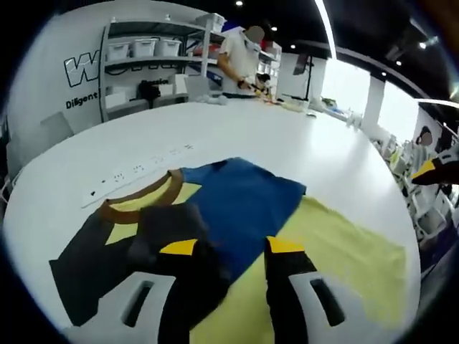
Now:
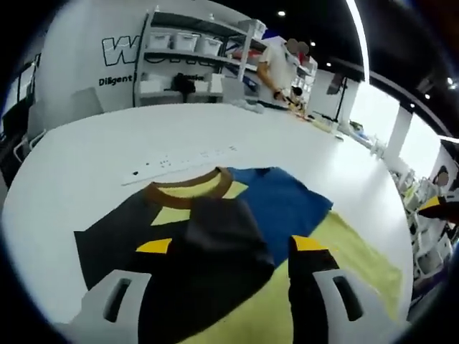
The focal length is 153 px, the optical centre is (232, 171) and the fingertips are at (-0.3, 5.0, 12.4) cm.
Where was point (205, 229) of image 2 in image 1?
[150, 242]
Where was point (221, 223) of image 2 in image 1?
[167, 232]
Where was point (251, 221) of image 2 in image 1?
[200, 225]
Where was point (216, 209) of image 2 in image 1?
[164, 218]
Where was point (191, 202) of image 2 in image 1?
[139, 215]
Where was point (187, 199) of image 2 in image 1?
[136, 212]
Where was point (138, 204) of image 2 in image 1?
[94, 225]
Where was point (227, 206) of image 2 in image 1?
[175, 213]
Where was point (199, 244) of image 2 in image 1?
[145, 259]
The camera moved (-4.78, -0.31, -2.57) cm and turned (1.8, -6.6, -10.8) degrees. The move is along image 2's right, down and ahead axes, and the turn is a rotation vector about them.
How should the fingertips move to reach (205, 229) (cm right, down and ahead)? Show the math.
Match in image 1: (150, 242)
Lens distortion: too large to triangulate
Depth ≈ 15.5 cm
Right of the camera ≈ -2.9 cm
Down from the camera ≈ 6.3 cm
Offset = (right, down, depth) − fingertips = (-2.9, 6.3, 15.5) − (-0.3, 5.0, 12.4) = (-2.6, 1.3, 3.1) cm
Would closing now pinch that exact spot? no
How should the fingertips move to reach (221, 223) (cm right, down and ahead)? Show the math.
Match in image 1: (167, 232)
Lens distortion: too large to triangulate
Depth ≈ 16.8 cm
Right of the camera ≈ -1.3 cm
Down from the camera ≈ 5.9 cm
Offset = (right, down, depth) − fingertips = (-1.3, 5.9, 16.8) − (-0.3, 5.0, 12.4) = (-1.0, 0.9, 4.4) cm
Would closing now pinch that exact spot? no
